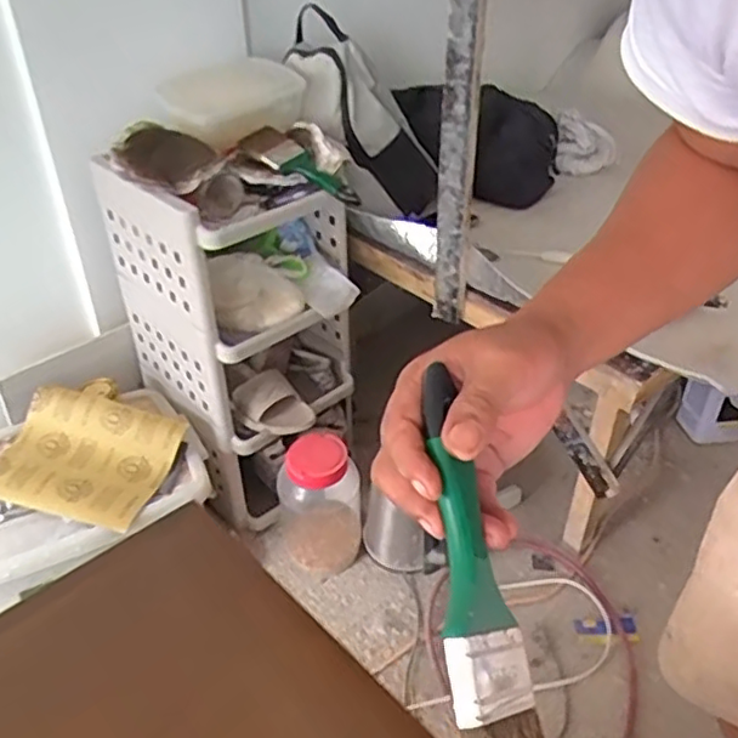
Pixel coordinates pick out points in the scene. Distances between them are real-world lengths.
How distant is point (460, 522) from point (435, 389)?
67 millimetres

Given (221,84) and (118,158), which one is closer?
(118,158)

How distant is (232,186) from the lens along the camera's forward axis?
1.141 m

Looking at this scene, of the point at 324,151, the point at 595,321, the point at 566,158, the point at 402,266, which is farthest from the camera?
the point at 566,158

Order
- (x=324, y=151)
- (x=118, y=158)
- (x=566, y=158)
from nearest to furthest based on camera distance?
(x=118, y=158)
(x=324, y=151)
(x=566, y=158)

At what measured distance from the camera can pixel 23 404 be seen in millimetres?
1310

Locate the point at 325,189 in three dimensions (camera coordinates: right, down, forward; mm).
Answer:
(-70, -292, 1170)

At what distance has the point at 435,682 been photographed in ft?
3.888

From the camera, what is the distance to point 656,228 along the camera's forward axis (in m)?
0.445

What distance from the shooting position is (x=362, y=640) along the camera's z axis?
4.152 feet

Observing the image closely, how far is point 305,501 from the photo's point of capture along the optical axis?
1.265m

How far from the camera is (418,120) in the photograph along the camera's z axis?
5.032ft

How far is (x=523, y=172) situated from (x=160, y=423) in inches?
35.41

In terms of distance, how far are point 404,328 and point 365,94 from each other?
90.9cm

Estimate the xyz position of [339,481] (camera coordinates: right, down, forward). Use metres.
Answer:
(-0.052, 0.196, 1.253)

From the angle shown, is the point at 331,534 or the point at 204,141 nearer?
the point at 204,141

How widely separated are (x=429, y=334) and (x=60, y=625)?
170.3 centimetres

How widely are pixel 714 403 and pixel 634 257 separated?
1373mm

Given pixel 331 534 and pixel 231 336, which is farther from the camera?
pixel 331 534

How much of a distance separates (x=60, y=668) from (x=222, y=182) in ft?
2.555

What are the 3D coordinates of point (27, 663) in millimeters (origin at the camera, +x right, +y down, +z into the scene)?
(-258, 222, 541)

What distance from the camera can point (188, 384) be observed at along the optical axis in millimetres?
1288

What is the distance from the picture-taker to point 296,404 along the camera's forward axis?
1353 millimetres
